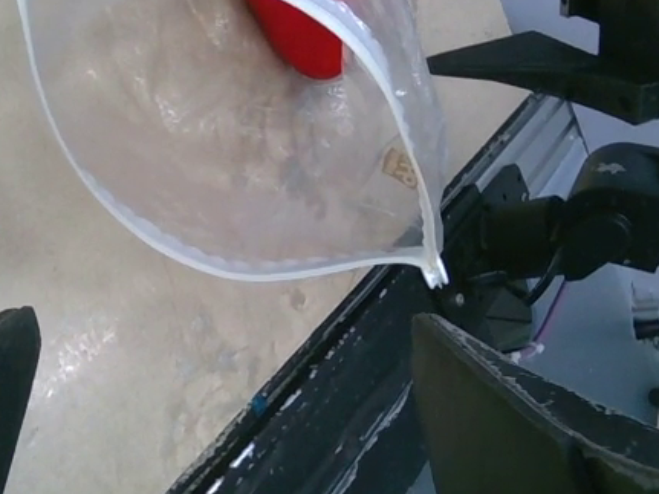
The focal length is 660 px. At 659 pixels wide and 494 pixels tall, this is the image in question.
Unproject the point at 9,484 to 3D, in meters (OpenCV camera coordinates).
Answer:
(-0.128, 0.095, 0.253)

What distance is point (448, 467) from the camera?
0.402ft

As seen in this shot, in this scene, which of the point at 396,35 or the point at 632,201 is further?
the point at 632,201

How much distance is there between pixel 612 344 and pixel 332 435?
47.6cm

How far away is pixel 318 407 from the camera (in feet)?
1.292

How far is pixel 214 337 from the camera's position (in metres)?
0.345

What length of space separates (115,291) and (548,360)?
45.1 cm

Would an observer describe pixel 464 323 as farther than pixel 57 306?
Yes

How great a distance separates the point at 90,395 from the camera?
286mm

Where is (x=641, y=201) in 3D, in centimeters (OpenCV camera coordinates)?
(20.3, -3.1, 45.8)

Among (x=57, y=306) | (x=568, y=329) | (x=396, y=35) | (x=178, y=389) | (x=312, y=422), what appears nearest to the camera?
(x=396, y=35)

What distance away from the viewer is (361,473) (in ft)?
1.346

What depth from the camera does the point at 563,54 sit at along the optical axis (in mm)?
362

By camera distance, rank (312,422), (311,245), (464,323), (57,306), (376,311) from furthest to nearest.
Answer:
1. (464,323)
2. (376,311)
3. (311,245)
4. (312,422)
5. (57,306)

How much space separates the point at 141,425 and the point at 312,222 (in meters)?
0.169

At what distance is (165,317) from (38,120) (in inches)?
4.40

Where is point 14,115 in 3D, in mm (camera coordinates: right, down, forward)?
(-138, -57, 272)

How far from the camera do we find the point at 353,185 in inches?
17.96

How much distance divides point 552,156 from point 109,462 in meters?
0.581

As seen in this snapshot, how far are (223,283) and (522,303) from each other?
321 millimetres

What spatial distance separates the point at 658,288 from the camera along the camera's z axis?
815 mm

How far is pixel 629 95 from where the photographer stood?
33.5 cm
